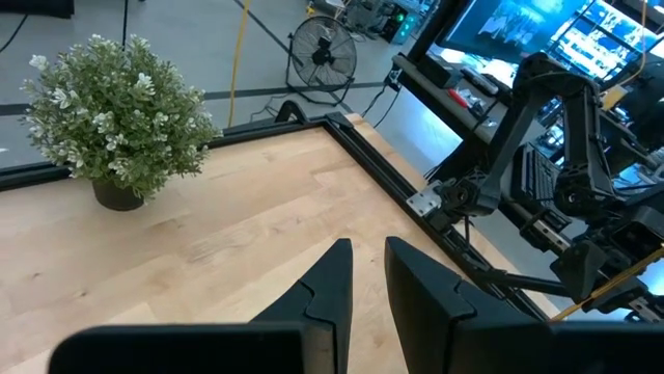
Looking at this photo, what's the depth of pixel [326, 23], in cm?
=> Roughly 255.1 centimeters
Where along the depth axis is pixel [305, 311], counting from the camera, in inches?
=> Roughly 2.4 inches
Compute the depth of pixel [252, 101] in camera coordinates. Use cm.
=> Roughly 233.3 centimeters
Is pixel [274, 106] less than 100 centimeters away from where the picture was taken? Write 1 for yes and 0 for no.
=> 0
